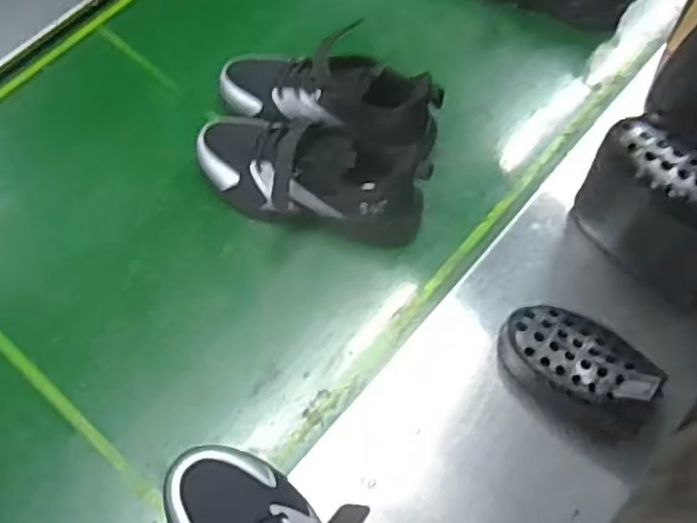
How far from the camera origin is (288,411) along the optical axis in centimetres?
65.1

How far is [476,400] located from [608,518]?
5.65 inches

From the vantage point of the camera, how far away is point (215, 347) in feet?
2.247

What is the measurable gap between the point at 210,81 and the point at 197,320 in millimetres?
302

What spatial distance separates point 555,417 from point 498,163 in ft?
0.935

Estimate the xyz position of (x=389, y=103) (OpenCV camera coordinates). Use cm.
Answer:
(4.1, -16.0, 70.1)

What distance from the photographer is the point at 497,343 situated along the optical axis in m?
0.651

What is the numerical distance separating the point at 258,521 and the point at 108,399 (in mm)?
226

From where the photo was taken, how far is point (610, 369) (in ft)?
1.871

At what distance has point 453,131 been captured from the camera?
2.567 feet

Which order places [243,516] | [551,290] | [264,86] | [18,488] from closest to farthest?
[243,516] < [18,488] < [551,290] < [264,86]

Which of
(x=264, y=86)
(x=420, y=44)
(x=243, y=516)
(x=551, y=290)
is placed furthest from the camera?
(x=420, y=44)

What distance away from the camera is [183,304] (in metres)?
0.703

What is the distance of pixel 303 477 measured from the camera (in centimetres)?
61.1

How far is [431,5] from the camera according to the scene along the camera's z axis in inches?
34.79

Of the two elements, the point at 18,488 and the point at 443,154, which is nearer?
the point at 18,488

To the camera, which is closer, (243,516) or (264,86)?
(243,516)

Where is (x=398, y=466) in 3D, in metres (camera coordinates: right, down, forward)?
(0.044, 0.183, 0.619)

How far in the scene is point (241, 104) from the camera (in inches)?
29.90

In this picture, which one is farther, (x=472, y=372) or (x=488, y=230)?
(x=488, y=230)

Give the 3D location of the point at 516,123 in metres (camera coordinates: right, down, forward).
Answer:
(0.190, -0.156, 0.786)

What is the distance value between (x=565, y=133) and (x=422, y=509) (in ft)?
1.418

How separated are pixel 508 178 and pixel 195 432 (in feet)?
1.371
